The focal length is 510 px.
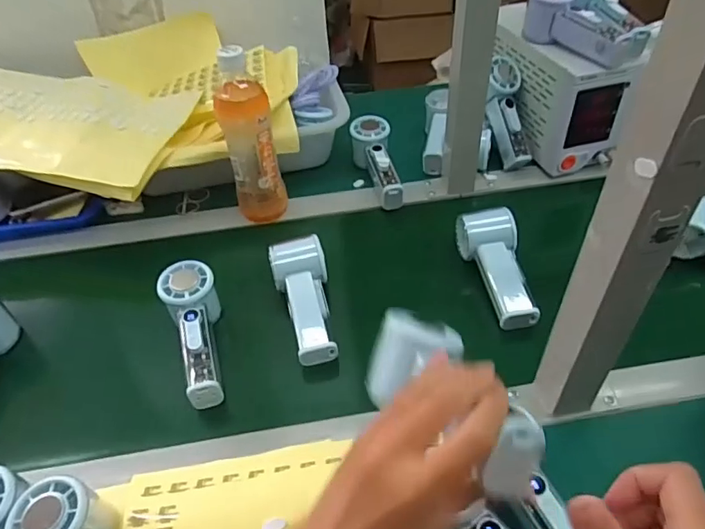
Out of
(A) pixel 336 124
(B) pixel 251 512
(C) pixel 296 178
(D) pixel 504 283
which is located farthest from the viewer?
(C) pixel 296 178

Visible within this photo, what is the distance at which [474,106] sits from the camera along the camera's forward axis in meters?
0.617

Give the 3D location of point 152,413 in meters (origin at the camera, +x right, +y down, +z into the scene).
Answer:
(-0.432, 0.320, 1.104)

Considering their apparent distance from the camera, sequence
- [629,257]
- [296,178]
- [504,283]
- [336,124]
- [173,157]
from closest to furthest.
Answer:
[629,257] < [504,283] < [173,157] < [336,124] < [296,178]

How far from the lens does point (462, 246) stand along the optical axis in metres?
0.612

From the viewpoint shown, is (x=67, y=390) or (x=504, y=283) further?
(x=67, y=390)

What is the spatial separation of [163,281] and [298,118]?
324 mm

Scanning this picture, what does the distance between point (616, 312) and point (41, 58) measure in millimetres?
1025

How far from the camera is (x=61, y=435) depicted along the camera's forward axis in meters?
0.999

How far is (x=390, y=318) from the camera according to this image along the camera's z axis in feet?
1.219

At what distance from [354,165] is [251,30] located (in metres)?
0.290

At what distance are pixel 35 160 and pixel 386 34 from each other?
1851 millimetres

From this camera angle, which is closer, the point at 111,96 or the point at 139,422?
the point at 111,96

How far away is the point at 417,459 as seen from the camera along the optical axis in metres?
0.248

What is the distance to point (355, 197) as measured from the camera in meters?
0.720

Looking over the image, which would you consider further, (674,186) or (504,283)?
(504,283)

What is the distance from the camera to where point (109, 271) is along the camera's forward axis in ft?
3.385

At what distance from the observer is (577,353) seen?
40.3 centimetres

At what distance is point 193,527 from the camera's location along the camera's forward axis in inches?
15.82

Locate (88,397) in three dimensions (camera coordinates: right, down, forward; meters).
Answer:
(-0.534, 0.270, 1.038)

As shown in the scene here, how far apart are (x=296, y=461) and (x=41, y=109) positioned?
0.597m

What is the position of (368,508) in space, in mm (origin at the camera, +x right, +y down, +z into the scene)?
(8, 120, 252)

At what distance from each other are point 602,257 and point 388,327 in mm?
153
